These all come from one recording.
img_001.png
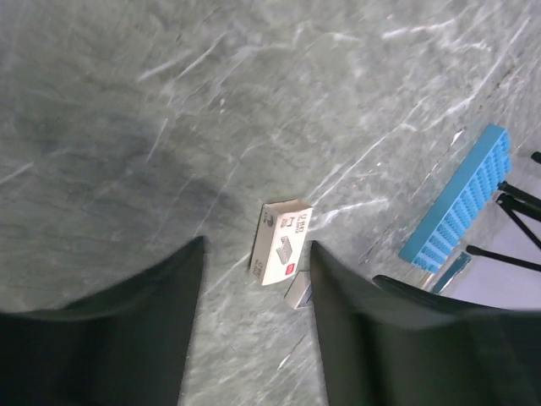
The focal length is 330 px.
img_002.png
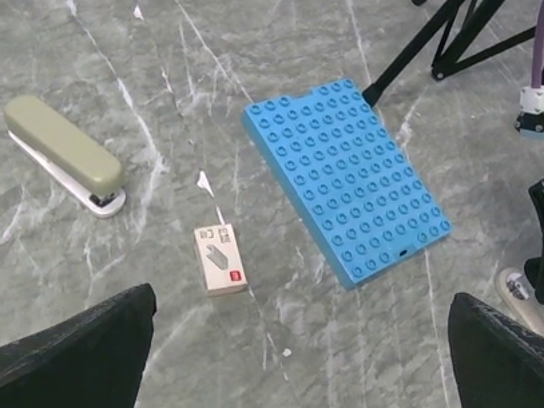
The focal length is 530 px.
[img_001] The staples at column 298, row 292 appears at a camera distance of 28.9 cm.
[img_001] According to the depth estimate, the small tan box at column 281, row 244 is 21.0 cm from the camera.
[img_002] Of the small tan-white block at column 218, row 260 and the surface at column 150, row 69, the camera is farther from the surface at column 150, row 69.
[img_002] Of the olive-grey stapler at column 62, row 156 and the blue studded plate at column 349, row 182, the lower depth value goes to the olive-grey stapler.
